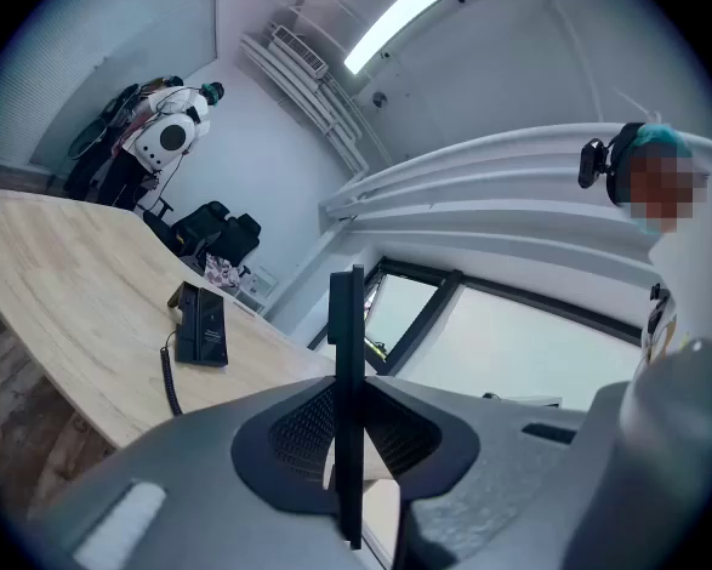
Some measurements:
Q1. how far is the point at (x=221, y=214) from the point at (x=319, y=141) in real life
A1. approximately 187 centimetres

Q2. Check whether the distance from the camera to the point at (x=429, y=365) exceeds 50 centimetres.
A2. yes

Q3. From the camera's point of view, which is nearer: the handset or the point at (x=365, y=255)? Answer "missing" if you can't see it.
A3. the handset

